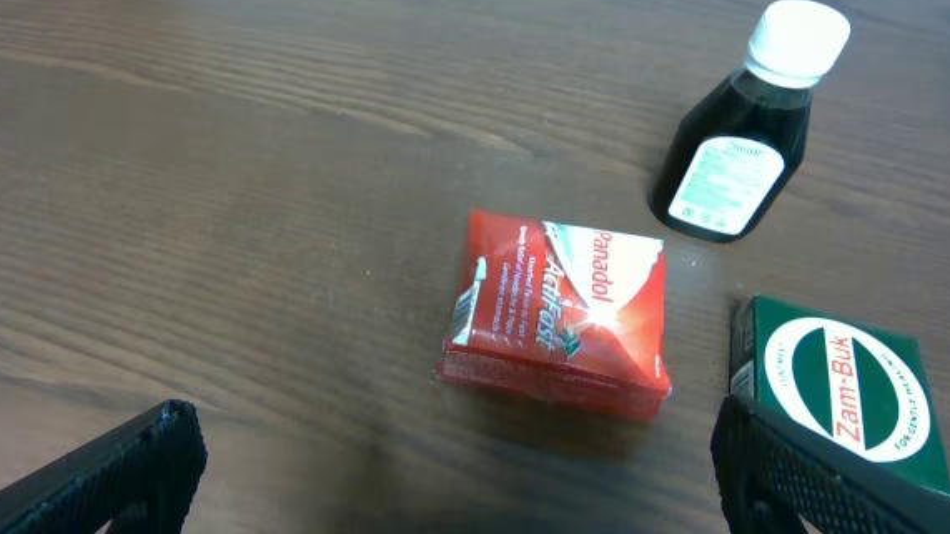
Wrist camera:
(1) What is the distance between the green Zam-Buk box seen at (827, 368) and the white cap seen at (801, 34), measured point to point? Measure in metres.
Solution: 0.125m
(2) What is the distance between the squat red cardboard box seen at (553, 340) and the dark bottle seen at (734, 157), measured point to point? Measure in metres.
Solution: 0.116m
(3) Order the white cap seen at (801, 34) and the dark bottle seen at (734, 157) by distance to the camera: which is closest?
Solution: the white cap
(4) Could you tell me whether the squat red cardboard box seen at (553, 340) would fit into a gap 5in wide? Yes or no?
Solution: yes
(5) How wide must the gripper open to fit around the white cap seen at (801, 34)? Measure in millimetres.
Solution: 30mm
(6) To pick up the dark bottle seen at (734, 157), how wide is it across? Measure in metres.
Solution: 0.045m
